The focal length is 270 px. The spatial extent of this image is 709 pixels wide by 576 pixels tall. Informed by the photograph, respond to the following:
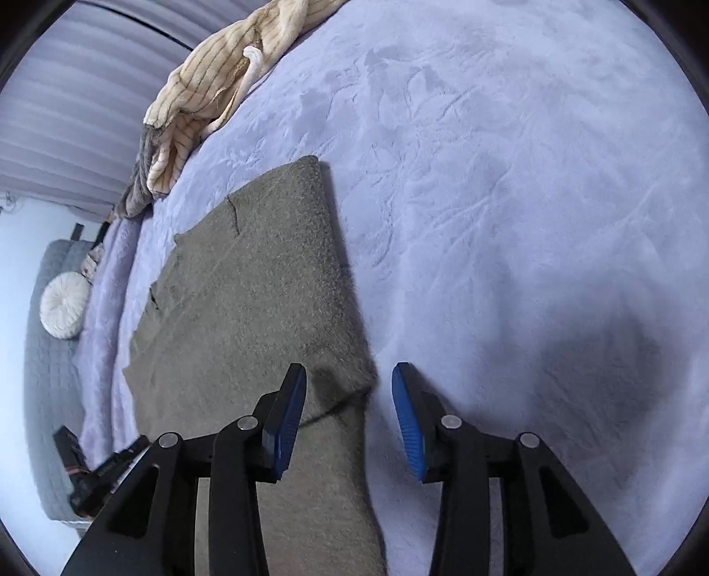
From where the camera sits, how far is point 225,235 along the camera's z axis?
0.736 feet

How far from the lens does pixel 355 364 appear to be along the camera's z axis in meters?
0.134

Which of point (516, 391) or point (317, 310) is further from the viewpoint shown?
point (317, 310)

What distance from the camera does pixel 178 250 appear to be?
0.275 m

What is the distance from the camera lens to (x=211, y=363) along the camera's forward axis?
8.20 inches

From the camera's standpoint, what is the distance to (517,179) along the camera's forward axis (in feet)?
0.310

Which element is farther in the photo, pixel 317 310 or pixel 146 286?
pixel 146 286

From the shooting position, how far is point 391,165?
0.139 meters

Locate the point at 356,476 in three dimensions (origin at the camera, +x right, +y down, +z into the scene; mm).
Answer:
(4, 90, 122)

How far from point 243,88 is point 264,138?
0.158m

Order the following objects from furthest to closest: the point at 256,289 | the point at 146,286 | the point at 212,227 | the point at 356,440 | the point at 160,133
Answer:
the point at 146,286 > the point at 160,133 > the point at 212,227 > the point at 256,289 > the point at 356,440

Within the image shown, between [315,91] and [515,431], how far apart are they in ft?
0.908

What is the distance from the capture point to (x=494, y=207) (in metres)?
0.102

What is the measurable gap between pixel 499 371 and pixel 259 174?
0.229m

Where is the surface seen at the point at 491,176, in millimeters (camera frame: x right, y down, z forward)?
(65, -57, 103)

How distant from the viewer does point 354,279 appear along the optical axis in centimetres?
14.6

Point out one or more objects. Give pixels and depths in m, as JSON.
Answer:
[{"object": "sweater", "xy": [247, 288], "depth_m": 0.195}]

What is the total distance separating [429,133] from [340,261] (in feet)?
0.294
